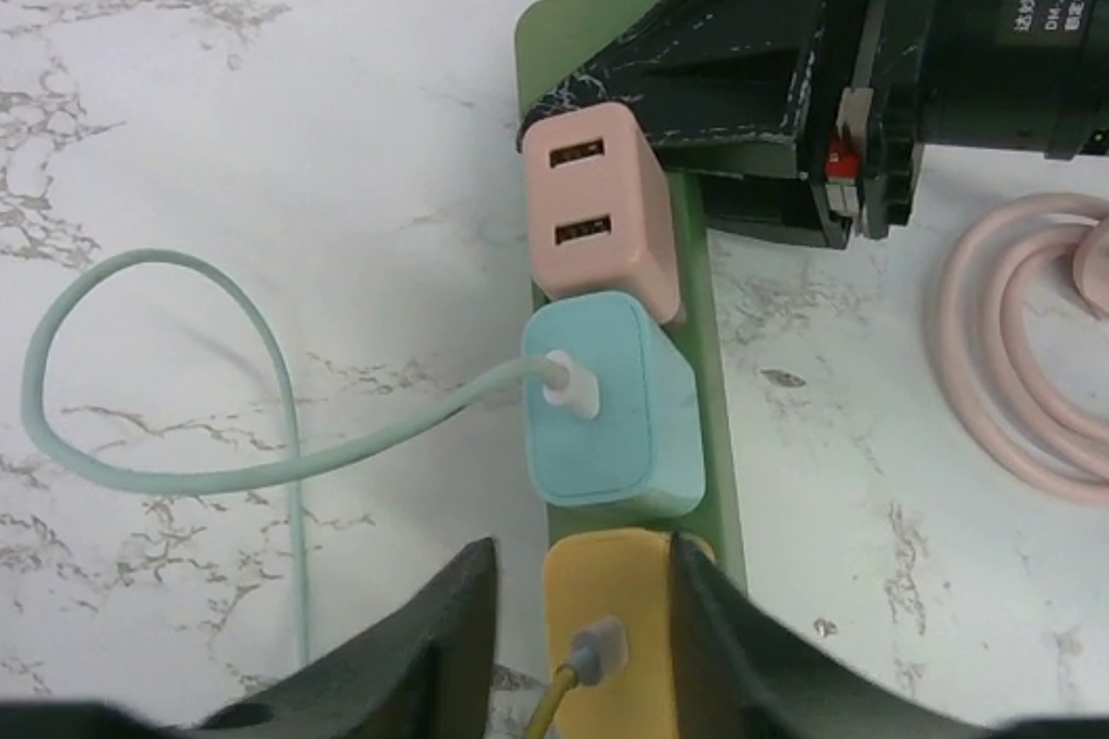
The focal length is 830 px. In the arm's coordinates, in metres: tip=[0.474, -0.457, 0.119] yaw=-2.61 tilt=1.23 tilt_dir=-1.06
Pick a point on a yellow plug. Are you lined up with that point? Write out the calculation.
Yellow plug: at (614, 668)
Going straight down, the gripper lands at: (578, 572)
Offset right in the image ≈ 0.007 m
Offset up in the image ≈ -0.017 m
Image right, in the arm's axes = (cos(yaw), sin(yaw)) = (cos(-2.61), sin(-2.61)) = (-0.862, -0.507)
Image up, in the arm's axes = (-sin(yaw), cos(yaw)) = (0.507, -0.862)
Move = offset right × image right + offset up × image up = 0.007 × (-0.862, -0.507) + (-0.017) × (0.507, -0.862) = (-0.015, 0.011) m
Goal = tip + move = (0.474, -0.457) + (-0.015, 0.011) = (0.459, -0.446) m
Length of the move = √((-0.015)² + 0.011²) = 0.019 m
Lined up (within 0.02 m)? 0.019 < 0.02, so yes
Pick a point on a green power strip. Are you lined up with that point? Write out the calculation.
Green power strip: at (723, 479)
Going straight down, the gripper lands at: (578, 572)
Offset right in the image ≈ 0.036 m
Offset up in the image ≈ 0.029 m
Image right, in the arm's axes = (cos(yaw), sin(yaw)) = (cos(-2.61), sin(-2.61)) = (-0.862, -0.507)
Image up, in the arm's axes = (-sin(yaw), cos(yaw)) = (0.507, -0.862)
Move = offset right × image right + offset up × image up = 0.036 × (-0.862, -0.507) + 0.029 × (0.507, -0.862) = (-0.016, -0.043) m
Goal = tip + move = (0.474, -0.457) + (-0.016, -0.043) = (0.458, -0.500) m
Length of the move = √((-0.016)² + (-0.043)²) = 0.046 m
Lined up (within 0.02 m)? 0.046 ≥ 0.02, so no
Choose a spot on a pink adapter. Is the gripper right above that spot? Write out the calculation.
Pink adapter: at (599, 213)
Going straight down, the gripper lands at: (578, 572)
Offset right in the image ≈ 0.003 m
Offset up in the image ≈ 0.075 m
Image right, in the arm's axes = (cos(yaw), sin(yaw)) = (cos(-2.61), sin(-2.61)) = (-0.862, -0.507)
Image up, in the arm's axes = (-sin(yaw), cos(yaw)) = (0.507, -0.862)
Move = offset right × image right + offset up × image up = 0.003 × (-0.862, -0.507) + 0.075 × (0.507, -0.862) = (0.035, -0.066) m
Goal = tip + move = (0.474, -0.457) + (0.035, -0.066) = (0.509, -0.523) m
Length of the move = √(0.035² + (-0.066)²) = 0.075 m
Lined up (within 0.02 m)? 0.075 ≥ 0.02, so no
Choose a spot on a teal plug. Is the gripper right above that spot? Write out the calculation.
Teal plug: at (614, 397)
Going straight down, the gripper lands at: (578, 572)
Offset right in the image ≈ 0.006 m
Offset up in the image ≈ 0.032 m
Image right, in the arm's axes = (cos(yaw), sin(yaw)) = (cos(-2.61), sin(-2.61)) = (-0.862, -0.507)
Image up, in the arm's axes = (-sin(yaw), cos(yaw)) = (0.507, -0.862)
Move = offset right × image right + offset up × image up = 0.006 × (-0.862, -0.507) + 0.032 × (0.507, -0.862) = (0.011, -0.031) m
Goal = tip + move = (0.474, -0.457) + (0.011, -0.031) = (0.485, -0.488) m
Length of the move = √(0.011² + (-0.031)²) = 0.033 m
Lined up (within 0.02 m)? 0.033 ≥ 0.02, so no
